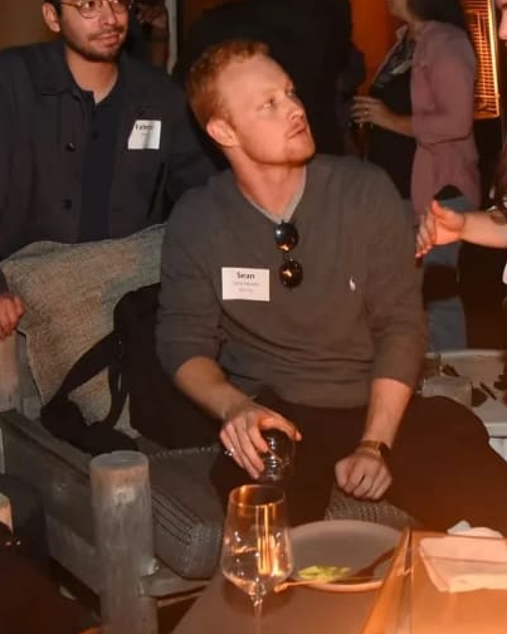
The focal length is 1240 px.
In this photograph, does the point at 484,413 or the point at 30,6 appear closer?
the point at 484,413

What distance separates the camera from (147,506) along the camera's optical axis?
2.39 meters

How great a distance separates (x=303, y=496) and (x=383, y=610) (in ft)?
3.42

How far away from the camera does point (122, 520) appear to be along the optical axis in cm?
236

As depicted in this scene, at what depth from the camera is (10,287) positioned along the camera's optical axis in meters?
2.97

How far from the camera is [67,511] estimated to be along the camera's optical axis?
111 inches

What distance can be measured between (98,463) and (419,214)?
7.85 feet

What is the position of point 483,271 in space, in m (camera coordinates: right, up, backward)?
(1.16, 0.23, -6.30)

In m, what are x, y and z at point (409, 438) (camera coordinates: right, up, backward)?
(0.33, -0.26, -2.71)

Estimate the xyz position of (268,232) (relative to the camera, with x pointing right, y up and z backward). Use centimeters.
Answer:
(3, 19, -273)

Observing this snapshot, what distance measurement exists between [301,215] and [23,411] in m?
0.88

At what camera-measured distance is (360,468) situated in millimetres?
2522

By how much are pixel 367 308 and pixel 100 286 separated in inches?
26.0

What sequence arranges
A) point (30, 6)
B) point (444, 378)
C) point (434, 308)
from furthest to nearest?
point (30, 6) > point (434, 308) > point (444, 378)

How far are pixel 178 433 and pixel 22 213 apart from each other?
2.36ft

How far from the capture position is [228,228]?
2.74 meters

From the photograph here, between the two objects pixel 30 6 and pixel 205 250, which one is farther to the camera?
pixel 30 6

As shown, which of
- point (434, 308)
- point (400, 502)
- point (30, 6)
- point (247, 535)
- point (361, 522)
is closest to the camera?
point (247, 535)

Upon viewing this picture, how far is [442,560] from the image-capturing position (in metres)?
1.79

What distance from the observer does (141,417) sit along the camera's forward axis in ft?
9.63

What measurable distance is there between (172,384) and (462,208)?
196 cm

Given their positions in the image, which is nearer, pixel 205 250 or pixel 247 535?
pixel 247 535

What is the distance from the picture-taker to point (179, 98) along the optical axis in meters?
3.22
